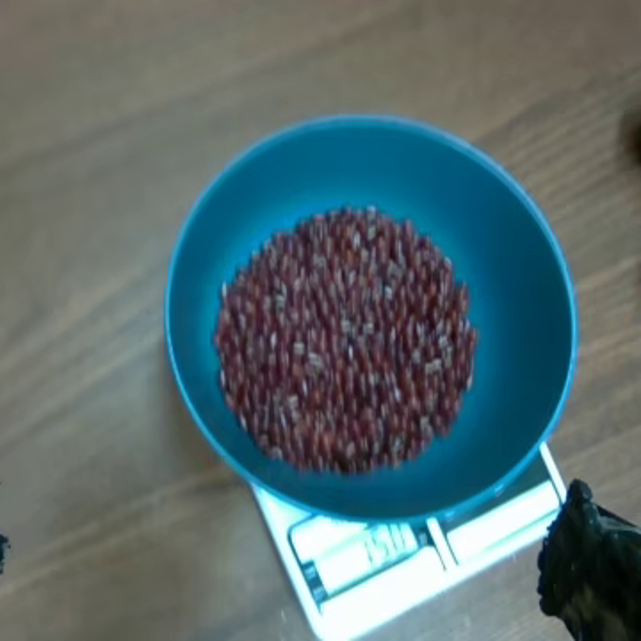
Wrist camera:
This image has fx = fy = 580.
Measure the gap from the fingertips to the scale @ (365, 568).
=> 218mm
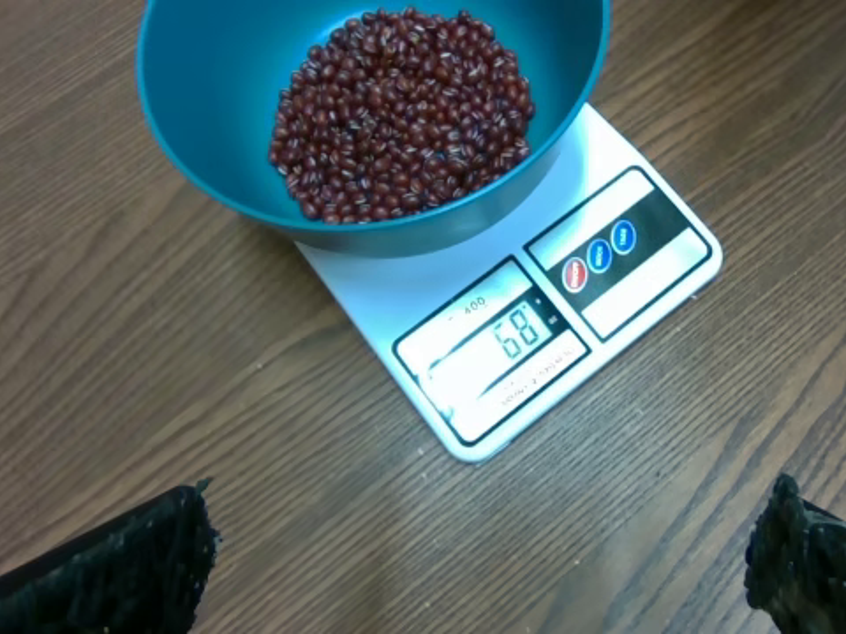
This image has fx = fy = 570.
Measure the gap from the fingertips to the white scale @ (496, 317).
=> 158mm
